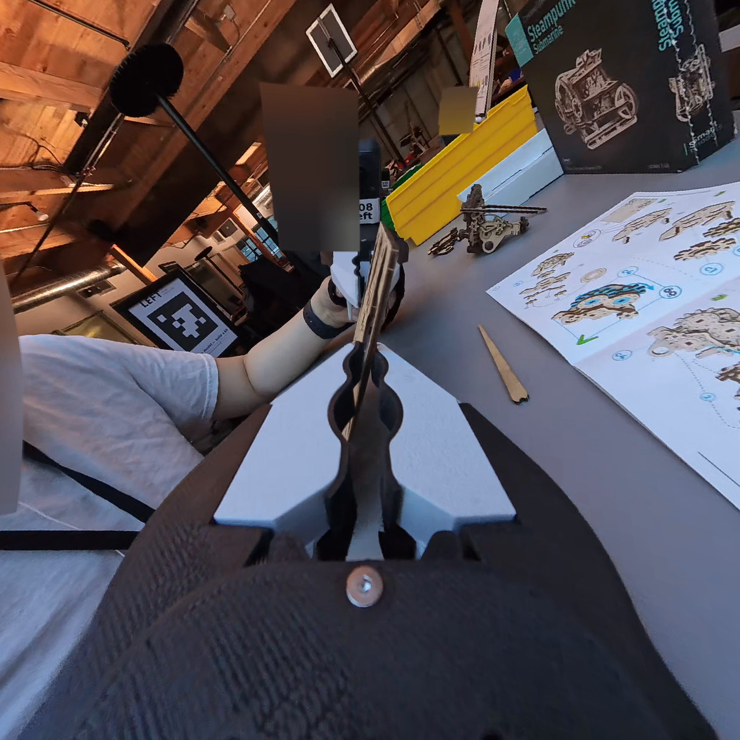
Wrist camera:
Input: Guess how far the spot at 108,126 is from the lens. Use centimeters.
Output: Roughly 343.1 cm.
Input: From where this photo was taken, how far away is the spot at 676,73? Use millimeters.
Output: Roughly 207 mm.
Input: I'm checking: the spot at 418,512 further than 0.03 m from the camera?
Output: Yes.
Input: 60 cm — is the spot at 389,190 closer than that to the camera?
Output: No.
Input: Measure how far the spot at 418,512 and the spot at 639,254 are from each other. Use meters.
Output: Roughly 0.230 m.
